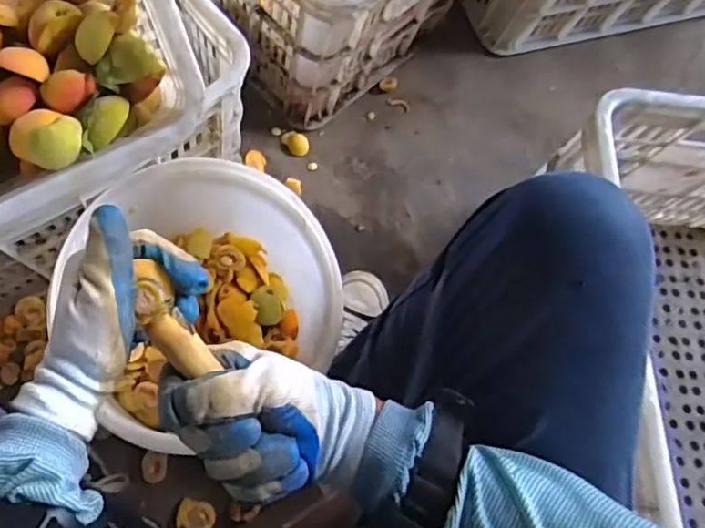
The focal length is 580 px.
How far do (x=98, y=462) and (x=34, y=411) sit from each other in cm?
36.4

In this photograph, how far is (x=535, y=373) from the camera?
408 mm

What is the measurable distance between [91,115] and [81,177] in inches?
2.09

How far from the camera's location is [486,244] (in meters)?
0.417

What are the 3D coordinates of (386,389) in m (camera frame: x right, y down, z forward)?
(0.025, 0.103, 0.534)

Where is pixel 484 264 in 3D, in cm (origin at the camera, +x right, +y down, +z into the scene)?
(8.4, -0.3, 41.1)

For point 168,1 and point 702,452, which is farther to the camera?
point 702,452

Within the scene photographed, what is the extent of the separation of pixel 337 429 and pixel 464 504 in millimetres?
81

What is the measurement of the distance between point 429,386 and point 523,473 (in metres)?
0.079

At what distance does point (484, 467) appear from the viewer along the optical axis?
37.7 centimetres

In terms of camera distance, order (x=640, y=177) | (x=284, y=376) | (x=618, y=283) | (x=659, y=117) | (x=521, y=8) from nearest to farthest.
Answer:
(x=284, y=376), (x=618, y=283), (x=659, y=117), (x=640, y=177), (x=521, y=8)

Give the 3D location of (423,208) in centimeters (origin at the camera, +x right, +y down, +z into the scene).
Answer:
(9.7, -8.5, 86.8)

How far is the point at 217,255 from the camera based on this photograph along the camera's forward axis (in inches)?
26.88

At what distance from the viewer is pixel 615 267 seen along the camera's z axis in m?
0.406

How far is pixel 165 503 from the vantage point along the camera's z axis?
682 millimetres

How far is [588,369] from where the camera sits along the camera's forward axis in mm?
411

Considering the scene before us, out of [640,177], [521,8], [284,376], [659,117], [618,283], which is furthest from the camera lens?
[521,8]

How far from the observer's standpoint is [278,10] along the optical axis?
0.673 metres

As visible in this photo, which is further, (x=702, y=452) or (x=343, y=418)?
(x=702, y=452)

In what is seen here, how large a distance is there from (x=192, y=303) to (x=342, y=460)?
0.137 m

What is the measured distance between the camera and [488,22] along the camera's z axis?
3.048 feet

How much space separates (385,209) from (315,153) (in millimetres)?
133
